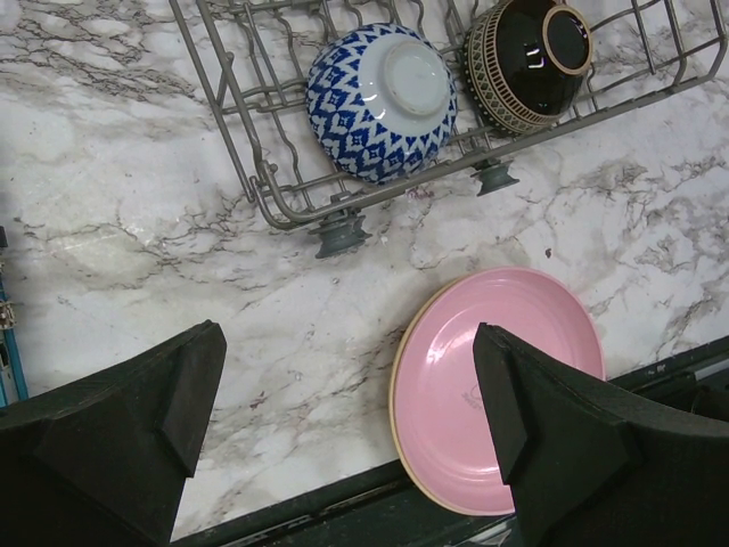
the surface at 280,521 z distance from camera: 323 millimetres
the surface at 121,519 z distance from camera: 90 millimetres
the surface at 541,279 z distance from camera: 368 millimetres
